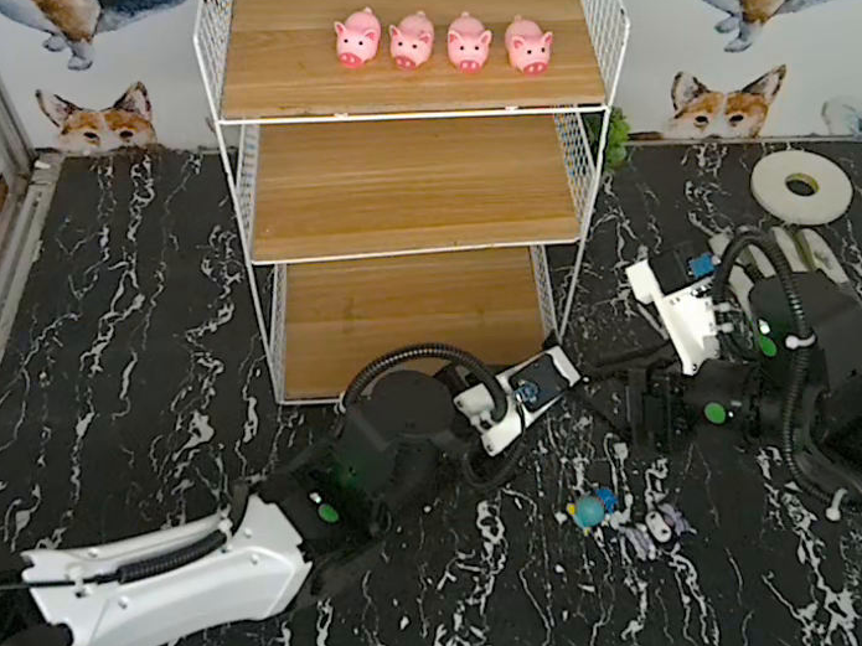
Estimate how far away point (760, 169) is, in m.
1.21
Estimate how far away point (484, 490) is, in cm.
73.9
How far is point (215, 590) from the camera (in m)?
0.53
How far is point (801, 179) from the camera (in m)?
1.20
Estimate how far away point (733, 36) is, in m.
1.16
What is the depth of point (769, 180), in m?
1.20
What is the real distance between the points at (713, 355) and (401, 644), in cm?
39.3
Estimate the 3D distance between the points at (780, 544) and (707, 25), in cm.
61.1
